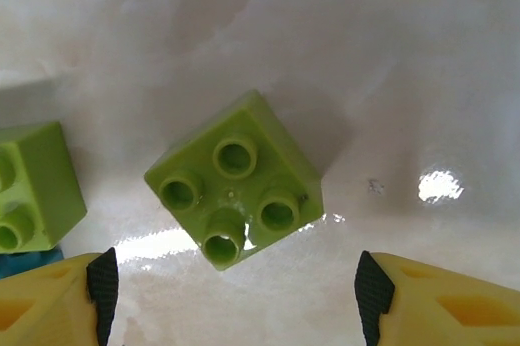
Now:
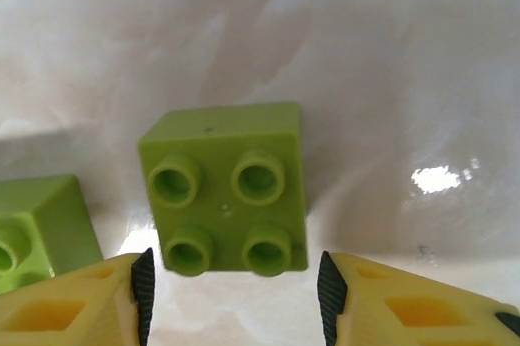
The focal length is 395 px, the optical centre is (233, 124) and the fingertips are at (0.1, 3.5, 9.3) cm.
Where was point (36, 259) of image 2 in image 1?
[21, 190]
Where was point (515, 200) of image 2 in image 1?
[455, 135]
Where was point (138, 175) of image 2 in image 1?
[115, 119]
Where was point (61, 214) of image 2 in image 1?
[45, 155]
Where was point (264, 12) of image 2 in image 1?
out of view
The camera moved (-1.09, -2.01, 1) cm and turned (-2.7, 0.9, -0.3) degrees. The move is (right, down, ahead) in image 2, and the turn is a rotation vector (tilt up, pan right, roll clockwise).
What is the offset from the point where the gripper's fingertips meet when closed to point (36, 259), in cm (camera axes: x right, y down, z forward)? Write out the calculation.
Match in image 1: (21, 190)
Lens distortion: small
Without the rotation = (21, 190) rotated by (2.7, -0.9, 0.3) degrees = (14, 170)
Parallax in y = 170 - 259 = -89 px
Pixels from centre = 170 - 124 = 46 px
Depth = (focal length * move down - pixels from centre * move ahead) / parallax = (395 * (-2.01) - 46 * 1) / (-89) = (-793.95 - 46) / (-89) = -839.95 / (-89) = 9.4 cm
Right of the camera = (x - centre x) * depth / focal length = (36 - 233) * 9.4 / 395 = -4.7 cm
Down from the camera = (y - centre y) * depth / focal length = (259 - 124) * 9.4 / 395 = 3.2 cm
From the fingertips = (right, down, depth) - fingertips = (-4.7, 3.2, 9.4) - (0.1, 3.5, 9.3) = (-4.8, -0.3, 0.1) cm
Would closing now pinch that exact spot? maybe
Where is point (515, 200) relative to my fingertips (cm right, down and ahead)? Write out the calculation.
Match in image 1: (455, 135)
Lens distortion: small
Without the rotation = (455, 135) rotated by (2.7, -0.9, 0.3) degrees = (447, 118)
Parallax in y = 118 - 200 = -82 px
Pixels from centre = 118 - 124 = -6 px
Depth = (focal length * move down - pixels from centre * move ahead) / parallax = (395 * (-2.01) - (-6) * 1) / (-82) = (-793.95 - (-6)) / (-82) = -787.95 / (-82) = 9.6 cm
Right of the camera = (x - centre x) * depth / focal length = (515 - 233) * 9.6 / 395 = 6.9 cm
Down from the camera = (y - centre y) * depth / focal length = (200 - 124) * 9.6 / 395 = 1.8 cm
From the fingertips = (right, down, depth) - fingertips = (6.9, 1.8, 9.6) - (0.1, 3.5, 9.3) = (6.8, -1.7, 0.3) cm
Would closing now pinch that exact spot? no
